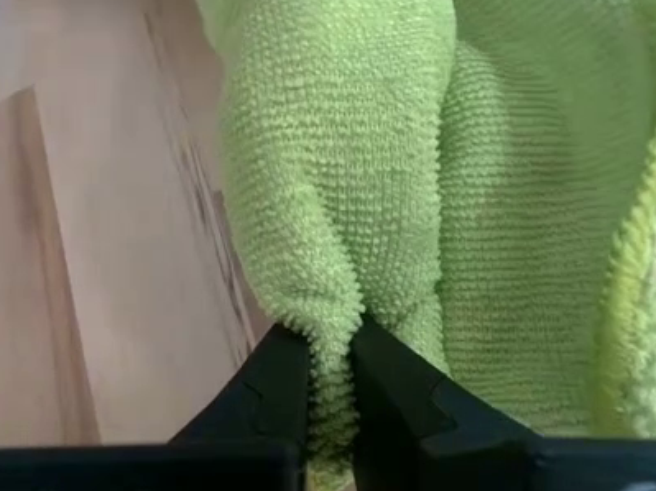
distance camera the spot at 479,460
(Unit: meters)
0.046 meters

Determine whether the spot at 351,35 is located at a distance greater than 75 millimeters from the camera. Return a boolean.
True

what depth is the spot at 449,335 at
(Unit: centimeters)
12.1 centimeters

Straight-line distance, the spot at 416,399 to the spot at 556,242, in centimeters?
7.1 centimeters

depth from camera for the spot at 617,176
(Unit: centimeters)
12.7 centimeters

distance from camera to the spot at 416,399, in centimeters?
7.0 centimeters

